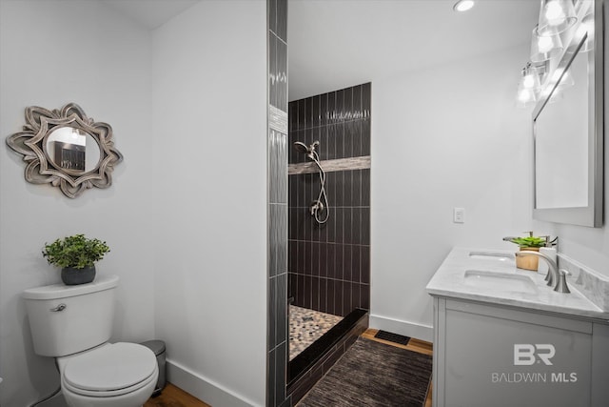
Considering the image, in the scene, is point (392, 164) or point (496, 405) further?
point (392, 164)

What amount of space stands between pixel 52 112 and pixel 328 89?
2.26 metres

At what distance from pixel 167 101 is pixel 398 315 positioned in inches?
104

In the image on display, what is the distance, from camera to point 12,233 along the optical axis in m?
1.45

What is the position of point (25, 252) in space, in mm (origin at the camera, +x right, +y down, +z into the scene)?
(-1507, 262, 1492)

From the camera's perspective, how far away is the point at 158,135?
2.05 meters

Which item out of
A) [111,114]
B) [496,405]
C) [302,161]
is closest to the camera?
[496,405]

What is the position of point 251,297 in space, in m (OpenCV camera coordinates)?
(-0.29, 0.52, 1.53)

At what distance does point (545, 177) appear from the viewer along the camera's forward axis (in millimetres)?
1657

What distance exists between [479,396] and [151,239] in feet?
7.03

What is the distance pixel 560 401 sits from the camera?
952 mm

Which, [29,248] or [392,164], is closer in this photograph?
[29,248]

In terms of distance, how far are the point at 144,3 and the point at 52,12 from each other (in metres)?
0.50

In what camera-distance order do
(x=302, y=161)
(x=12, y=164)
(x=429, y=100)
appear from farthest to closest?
(x=302, y=161), (x=429, y=100), (x=12, y=164)

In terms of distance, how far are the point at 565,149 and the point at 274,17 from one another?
1.62 meters

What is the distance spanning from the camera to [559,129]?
4.60 ft

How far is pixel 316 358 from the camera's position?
1899 millimetres

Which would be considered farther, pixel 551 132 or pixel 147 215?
pixel 147 215

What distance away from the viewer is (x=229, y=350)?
1616mm

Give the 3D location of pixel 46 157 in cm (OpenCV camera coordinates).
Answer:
(-146, -26, 156)

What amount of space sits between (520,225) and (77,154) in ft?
10.1

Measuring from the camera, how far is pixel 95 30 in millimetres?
1795

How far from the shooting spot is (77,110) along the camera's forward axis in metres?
1.70
